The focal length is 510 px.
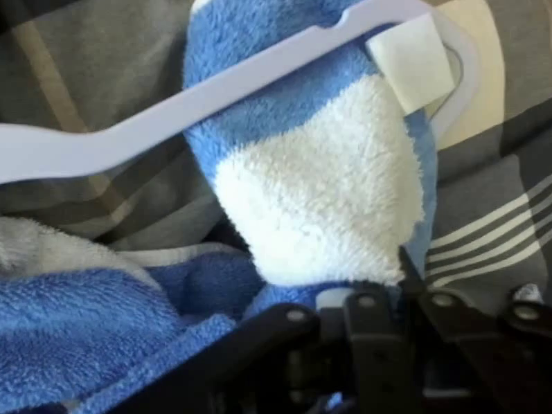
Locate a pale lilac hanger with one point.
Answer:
[227, 95]

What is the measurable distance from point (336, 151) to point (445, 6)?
15.1 cm

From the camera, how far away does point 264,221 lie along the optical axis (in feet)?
0.50

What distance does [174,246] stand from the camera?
21.8cm

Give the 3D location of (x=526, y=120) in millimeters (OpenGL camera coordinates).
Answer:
(149, 52, -302)

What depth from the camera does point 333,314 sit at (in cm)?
12.8

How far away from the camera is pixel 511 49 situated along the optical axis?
28.7cm

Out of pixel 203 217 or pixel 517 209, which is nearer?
pixel 203 217

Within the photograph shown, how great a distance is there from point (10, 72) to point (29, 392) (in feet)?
0.39

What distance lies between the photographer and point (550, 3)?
321 mm

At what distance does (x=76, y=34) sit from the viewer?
0.20 metres

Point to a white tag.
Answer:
(414, 62)

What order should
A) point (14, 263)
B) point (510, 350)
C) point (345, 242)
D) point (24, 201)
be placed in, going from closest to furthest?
point (510, 350), point (345, 242), point (14, 263), point (24, 201)

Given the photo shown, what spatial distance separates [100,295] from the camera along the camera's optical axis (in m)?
0.17

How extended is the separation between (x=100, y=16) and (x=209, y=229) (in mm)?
97

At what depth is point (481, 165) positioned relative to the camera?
28.9 cm

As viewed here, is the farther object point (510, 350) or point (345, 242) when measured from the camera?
point (345, 242)

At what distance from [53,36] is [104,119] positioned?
1.42 inches

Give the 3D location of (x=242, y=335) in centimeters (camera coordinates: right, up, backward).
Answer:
(-0.7, -2.8, -11.1)
